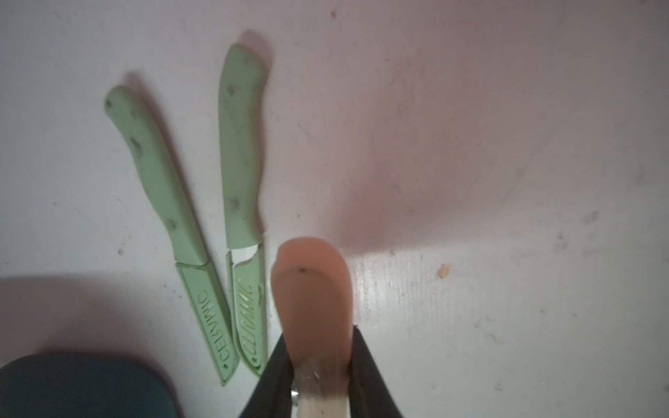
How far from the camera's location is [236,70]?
10.4 cm

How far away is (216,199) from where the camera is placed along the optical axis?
0.128 m

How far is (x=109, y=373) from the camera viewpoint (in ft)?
0.497

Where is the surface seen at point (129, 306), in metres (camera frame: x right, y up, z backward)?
(-0.134, -0.062, -0.160)

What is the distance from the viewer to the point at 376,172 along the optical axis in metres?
0.112

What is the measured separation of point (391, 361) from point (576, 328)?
0.314 feet

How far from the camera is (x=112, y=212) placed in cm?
14.2

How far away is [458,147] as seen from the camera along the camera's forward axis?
105 millimetres

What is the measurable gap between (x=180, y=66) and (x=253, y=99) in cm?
4.3

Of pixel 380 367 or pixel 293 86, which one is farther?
pixel 293 86

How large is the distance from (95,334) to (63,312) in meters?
0.027

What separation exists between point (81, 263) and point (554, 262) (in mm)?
277

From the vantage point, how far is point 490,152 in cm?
10.4

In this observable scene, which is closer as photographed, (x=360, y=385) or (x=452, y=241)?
(x=360, y=385)

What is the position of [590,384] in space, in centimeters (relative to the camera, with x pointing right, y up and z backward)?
(14.5, -8.9, -12.7)

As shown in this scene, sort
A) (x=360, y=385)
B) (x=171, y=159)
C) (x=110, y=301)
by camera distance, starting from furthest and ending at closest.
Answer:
(x=110, y=301) → (x=171, y=159) → (x=360, y=385)

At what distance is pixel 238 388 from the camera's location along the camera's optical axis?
0.545ft

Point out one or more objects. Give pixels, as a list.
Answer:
- peach handle [310, 289]
